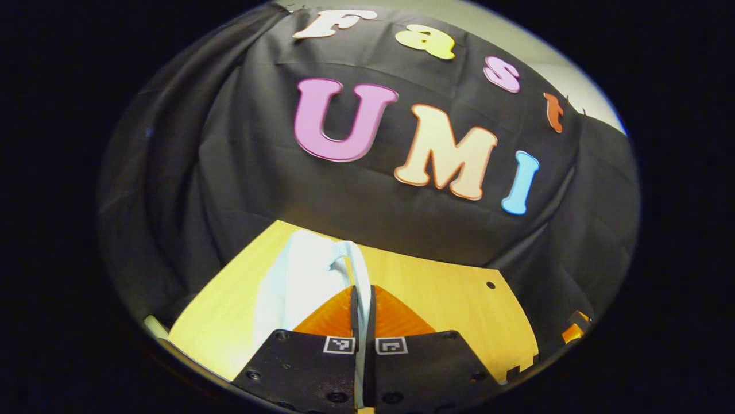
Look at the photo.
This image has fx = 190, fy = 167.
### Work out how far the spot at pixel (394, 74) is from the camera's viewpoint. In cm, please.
45.4 cm or so.

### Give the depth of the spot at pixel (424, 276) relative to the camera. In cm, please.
The spot at pixel (424, 276) sits about 64.6 cm away.

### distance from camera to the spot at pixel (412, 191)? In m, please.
About 0.632 m.

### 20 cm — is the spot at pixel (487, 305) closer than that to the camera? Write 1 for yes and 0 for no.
0

